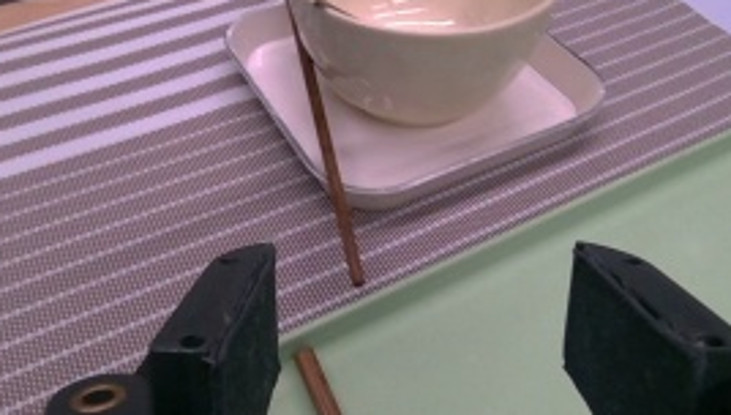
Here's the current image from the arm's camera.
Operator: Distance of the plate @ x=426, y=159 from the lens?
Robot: Approximately 26.8 centimetres.
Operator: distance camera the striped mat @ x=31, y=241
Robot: About 23.6 centimetres.
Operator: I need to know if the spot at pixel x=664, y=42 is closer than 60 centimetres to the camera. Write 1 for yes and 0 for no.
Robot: 1
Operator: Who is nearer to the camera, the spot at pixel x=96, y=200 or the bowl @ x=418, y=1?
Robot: The closer one is the spot at pixel x=96, y=200.
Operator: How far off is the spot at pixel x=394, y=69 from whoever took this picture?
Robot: About 23.4 centimetres from the camera.
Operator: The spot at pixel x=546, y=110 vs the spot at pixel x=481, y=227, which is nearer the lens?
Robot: Should be the spot at pixel x=481, y=227.
